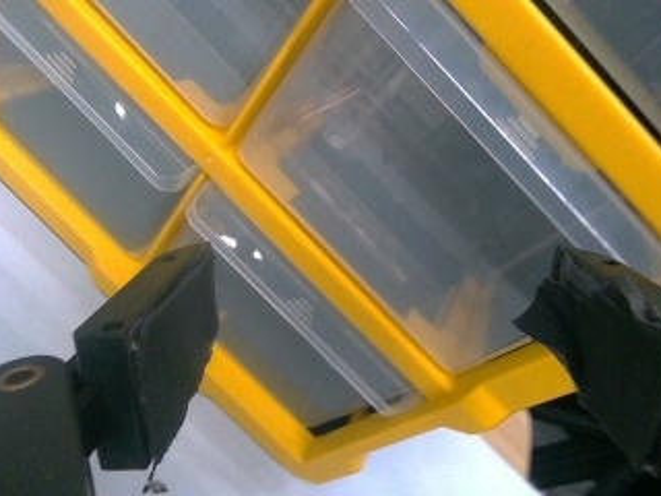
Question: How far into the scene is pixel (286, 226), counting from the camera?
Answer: 0.160 m

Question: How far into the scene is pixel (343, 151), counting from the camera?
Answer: 0.141 m

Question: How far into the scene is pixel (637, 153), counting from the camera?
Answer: 0.103 m

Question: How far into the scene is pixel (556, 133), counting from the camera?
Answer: 0.107 m

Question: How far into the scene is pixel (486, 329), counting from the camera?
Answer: 0.149 m

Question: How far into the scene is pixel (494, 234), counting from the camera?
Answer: 0.132 m

